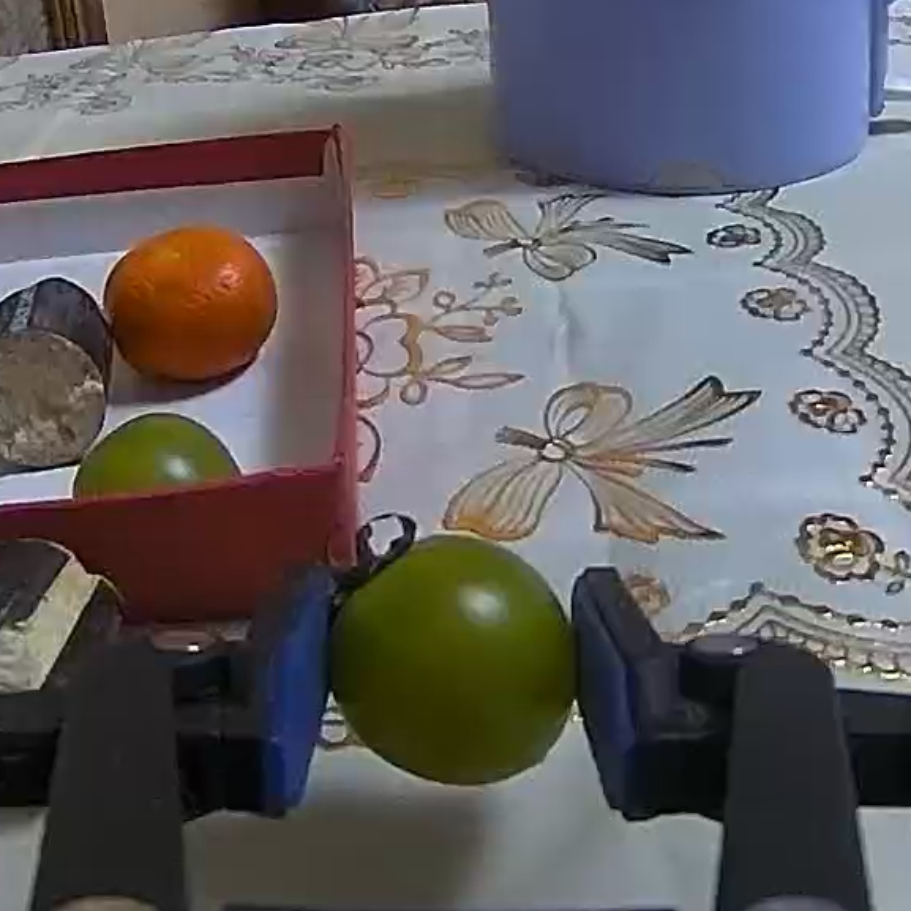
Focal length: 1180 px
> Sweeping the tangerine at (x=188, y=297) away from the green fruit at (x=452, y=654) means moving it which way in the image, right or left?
left
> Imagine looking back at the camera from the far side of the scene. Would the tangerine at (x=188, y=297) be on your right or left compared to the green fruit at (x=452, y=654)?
right
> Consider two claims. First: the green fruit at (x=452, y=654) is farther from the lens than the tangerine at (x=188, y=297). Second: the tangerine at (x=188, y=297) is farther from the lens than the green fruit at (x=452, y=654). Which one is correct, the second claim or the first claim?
the second claim
